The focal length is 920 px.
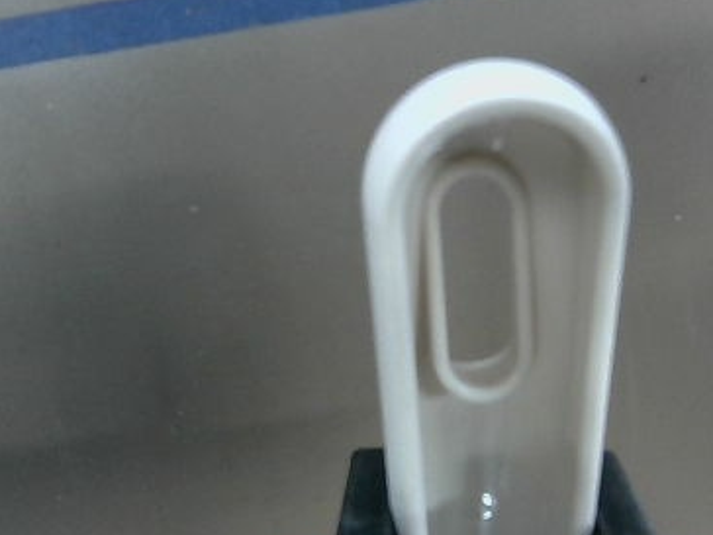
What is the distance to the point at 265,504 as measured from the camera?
0.742 feet

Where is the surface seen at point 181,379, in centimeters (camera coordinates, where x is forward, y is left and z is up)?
(21.8, 4.1, -2.6)

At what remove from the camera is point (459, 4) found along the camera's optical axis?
0.191 metres

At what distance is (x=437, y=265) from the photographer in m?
0.150

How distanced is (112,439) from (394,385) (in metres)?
0.118

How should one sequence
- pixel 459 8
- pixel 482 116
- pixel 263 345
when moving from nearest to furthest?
1. pixel 482 116
2. pixel 459 8
3. pixel 263 345

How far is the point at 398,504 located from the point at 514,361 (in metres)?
0.035

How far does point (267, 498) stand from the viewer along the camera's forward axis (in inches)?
8.89

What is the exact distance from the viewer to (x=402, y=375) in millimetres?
127

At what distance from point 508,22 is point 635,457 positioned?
10.7cm

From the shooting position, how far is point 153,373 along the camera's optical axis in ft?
0.715

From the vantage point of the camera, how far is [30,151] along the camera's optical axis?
20.5cm

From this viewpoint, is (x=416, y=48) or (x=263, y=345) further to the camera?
(x=263, y=345)

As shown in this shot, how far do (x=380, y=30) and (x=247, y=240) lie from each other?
55 mm

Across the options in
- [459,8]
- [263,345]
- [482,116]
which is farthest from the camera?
[263,345]

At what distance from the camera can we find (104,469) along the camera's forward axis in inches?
8.88

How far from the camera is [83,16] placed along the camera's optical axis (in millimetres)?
196

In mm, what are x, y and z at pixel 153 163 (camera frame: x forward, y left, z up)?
(204, 44, 23)

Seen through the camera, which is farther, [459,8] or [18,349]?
[18,349]

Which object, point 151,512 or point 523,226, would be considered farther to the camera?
point 151,512

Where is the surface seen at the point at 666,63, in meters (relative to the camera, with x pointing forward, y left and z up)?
(0.192, -0.066, 0.044)
